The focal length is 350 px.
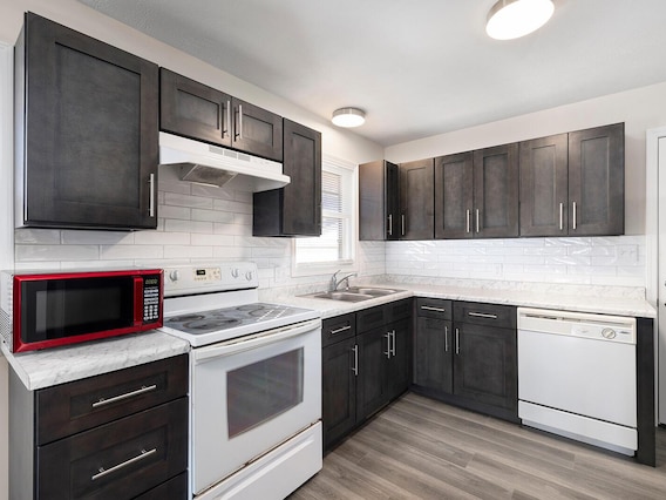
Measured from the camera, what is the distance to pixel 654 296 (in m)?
2.68

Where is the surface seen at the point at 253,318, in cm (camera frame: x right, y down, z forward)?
(-44, 38, 194)

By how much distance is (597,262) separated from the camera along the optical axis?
9.53ft

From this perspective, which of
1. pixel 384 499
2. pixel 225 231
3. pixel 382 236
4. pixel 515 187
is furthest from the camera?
pixel 382 236

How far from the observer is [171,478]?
1432 mm

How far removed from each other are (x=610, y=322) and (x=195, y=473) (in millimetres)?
2591

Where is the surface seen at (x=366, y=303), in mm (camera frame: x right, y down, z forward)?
(256, 407, 2641)

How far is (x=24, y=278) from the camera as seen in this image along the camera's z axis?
1.29 m

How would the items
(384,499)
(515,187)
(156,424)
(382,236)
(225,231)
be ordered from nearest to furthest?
1. (156,424)
2. (384,499)
3. (225,231)
4. (515,187)
5. (382,236)

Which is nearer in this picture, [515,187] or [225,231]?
[225,231]

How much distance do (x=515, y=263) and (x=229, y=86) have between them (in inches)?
116

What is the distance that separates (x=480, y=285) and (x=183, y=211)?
2.83m

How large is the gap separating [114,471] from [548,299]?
285cm

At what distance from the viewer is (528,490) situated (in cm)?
197

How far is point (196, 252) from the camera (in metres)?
2.27

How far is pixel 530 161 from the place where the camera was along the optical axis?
2.89 meters

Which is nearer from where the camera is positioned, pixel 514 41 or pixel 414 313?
pixel 514 41

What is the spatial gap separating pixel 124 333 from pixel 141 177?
29.1 inches

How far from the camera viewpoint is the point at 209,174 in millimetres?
2020

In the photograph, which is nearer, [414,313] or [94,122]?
[94,122]

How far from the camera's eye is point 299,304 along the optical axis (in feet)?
8.25

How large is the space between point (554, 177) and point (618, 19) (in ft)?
3.78

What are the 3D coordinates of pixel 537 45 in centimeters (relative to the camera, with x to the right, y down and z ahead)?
(125, -125, 211)
